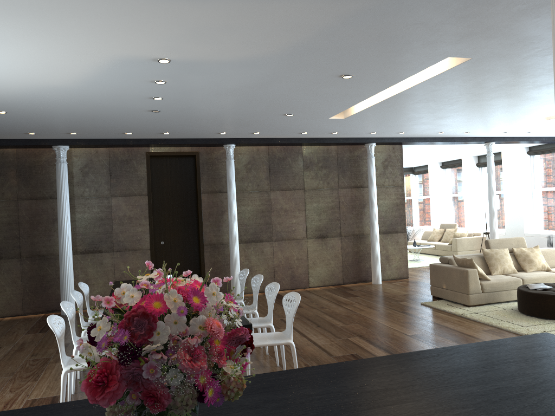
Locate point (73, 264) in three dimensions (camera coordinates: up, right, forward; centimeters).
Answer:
(-100, -363, 854)

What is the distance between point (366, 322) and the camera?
22.0 ft

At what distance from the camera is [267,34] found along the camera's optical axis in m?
3.75

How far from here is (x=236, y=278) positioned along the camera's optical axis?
9.03 meters

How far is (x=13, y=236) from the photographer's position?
828 cm

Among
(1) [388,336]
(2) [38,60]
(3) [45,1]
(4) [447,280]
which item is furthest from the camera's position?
(4) [447,280]

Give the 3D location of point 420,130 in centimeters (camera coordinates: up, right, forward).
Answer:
(147, 271, 907)

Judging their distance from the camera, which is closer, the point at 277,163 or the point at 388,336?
the point at 388,336

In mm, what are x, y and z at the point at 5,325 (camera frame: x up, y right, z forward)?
(-1861, -4291, 7588)

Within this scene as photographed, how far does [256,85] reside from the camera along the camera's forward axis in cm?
526

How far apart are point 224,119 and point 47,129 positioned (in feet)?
8.81

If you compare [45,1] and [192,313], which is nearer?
[192,313]

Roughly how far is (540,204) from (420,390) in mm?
12788

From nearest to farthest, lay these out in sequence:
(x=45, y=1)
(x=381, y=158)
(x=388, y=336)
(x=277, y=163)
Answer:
(x=45, y=1) < (x=388, y=336) < (x=277, y=163) < (x=381, y=158)

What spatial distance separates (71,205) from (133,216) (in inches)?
42.3

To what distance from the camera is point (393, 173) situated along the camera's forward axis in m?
10.3

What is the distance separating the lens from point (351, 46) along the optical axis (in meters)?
4.11

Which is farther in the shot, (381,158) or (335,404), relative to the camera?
(381,158)

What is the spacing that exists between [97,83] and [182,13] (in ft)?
6.51

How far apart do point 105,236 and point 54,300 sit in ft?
4.61

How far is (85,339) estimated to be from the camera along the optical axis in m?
4.78

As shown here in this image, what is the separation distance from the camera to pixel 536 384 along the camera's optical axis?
5.88 ft

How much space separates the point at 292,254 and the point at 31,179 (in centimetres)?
499
